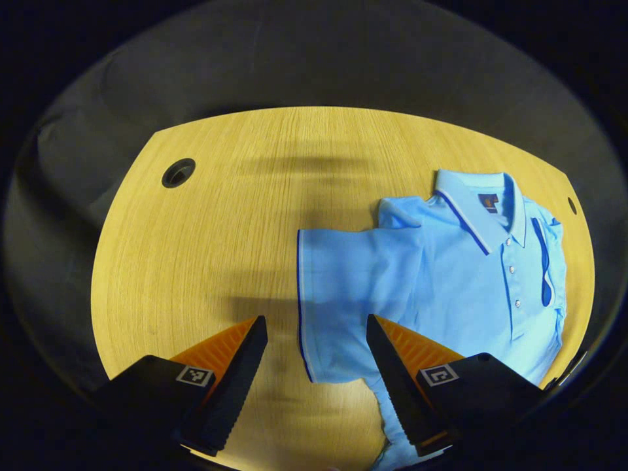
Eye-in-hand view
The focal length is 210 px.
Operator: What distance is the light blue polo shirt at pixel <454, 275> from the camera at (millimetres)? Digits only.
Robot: 164
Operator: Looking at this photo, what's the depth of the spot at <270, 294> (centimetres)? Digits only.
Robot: 16.6
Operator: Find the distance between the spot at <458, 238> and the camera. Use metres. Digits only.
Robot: 0.176
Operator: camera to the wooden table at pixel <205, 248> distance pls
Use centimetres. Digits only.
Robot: 18.1
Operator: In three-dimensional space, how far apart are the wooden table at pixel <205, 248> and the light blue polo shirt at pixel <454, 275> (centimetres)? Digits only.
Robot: 23.9
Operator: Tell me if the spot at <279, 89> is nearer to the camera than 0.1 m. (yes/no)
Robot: no
